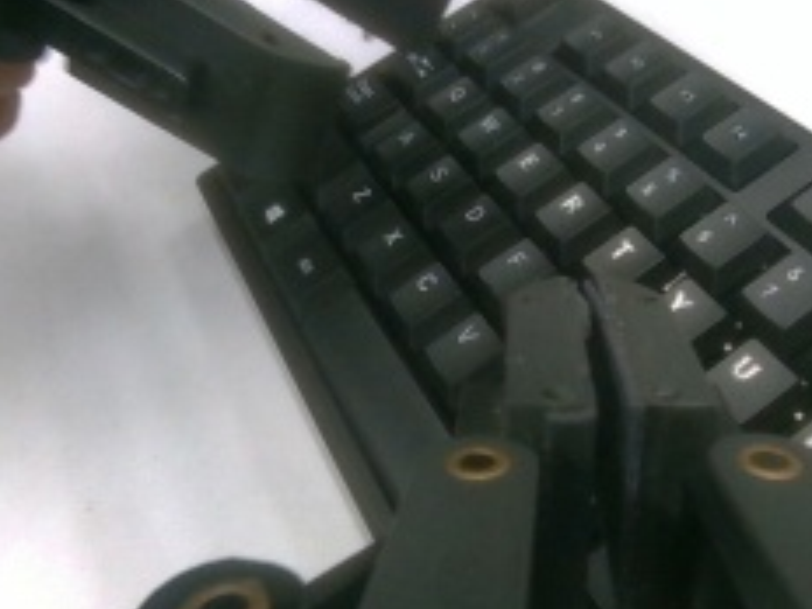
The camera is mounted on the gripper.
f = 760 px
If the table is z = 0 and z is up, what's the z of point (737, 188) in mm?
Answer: 18
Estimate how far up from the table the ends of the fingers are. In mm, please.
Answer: 57
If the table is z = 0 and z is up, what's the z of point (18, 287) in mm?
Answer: 0
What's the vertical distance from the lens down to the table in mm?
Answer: 151
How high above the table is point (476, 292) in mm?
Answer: 17
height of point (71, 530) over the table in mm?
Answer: 0
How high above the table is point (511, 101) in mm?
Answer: 20
